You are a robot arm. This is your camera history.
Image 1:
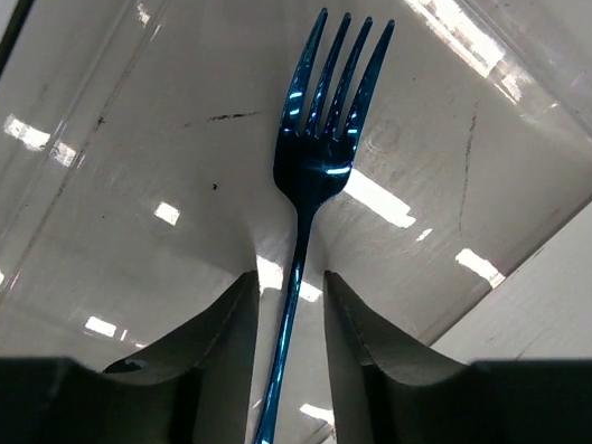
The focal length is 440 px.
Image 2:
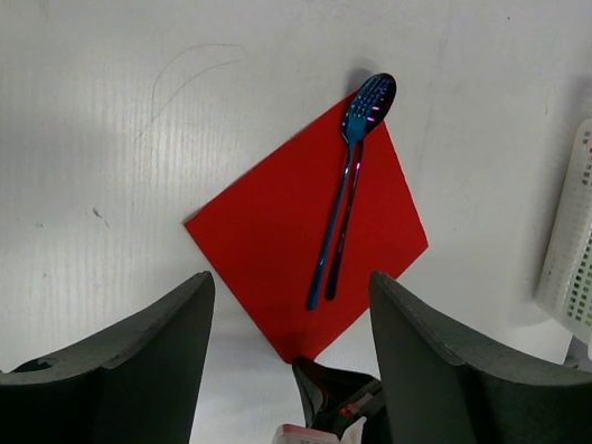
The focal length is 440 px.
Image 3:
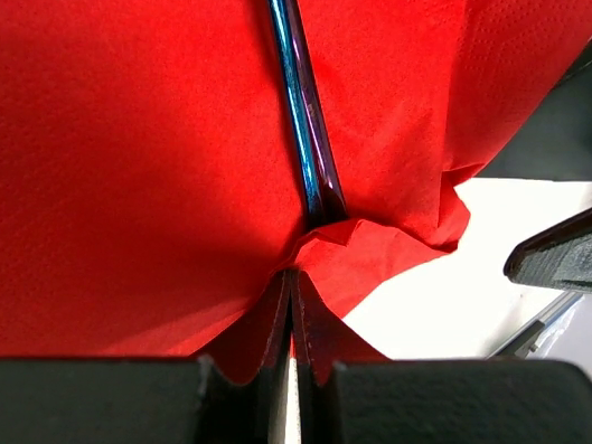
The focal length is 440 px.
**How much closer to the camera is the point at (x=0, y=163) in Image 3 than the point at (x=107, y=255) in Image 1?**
6.5 centimetres

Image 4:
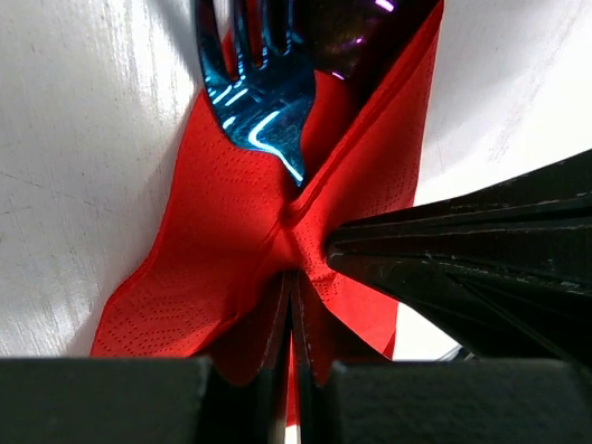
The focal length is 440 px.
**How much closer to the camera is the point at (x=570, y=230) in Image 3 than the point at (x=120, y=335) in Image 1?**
2.9 centimetres

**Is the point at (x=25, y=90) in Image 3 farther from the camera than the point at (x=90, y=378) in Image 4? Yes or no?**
Yes

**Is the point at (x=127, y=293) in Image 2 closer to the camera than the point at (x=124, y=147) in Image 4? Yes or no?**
No

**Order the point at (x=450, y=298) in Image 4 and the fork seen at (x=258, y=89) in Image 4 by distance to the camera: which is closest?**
The fork seen at (x=258, y=89) in Image 4

